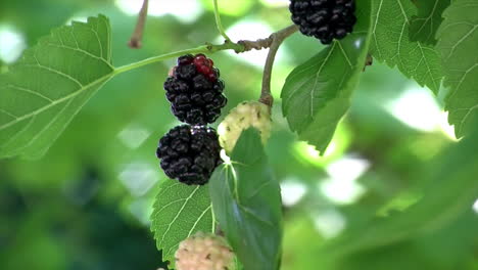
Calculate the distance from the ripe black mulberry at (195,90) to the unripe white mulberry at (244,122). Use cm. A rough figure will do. 3 cm
